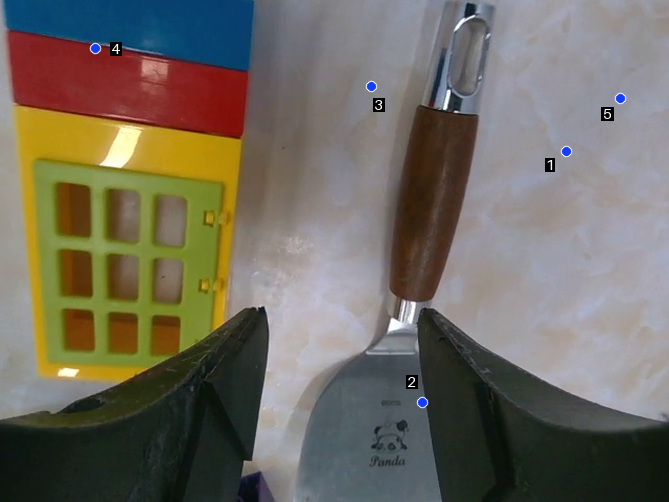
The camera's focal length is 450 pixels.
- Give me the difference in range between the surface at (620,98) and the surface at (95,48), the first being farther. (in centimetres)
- I'd say 6.0 cm.
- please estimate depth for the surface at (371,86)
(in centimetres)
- It's 17.1 cm away.
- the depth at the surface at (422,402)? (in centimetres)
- About 22.5 cm from the camera.
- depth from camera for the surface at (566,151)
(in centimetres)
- 19.2 cm.
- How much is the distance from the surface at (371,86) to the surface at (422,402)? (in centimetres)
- ~15.2 cm
